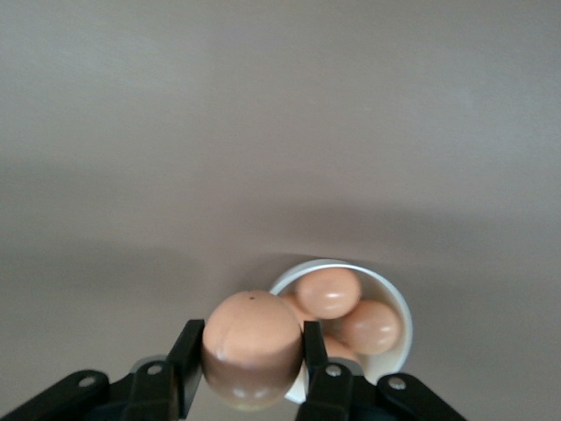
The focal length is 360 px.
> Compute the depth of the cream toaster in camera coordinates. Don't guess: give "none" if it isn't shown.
none
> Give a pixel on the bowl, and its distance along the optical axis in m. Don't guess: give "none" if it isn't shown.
(398,307), 0.273 m
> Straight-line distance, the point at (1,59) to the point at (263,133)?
0.199 m
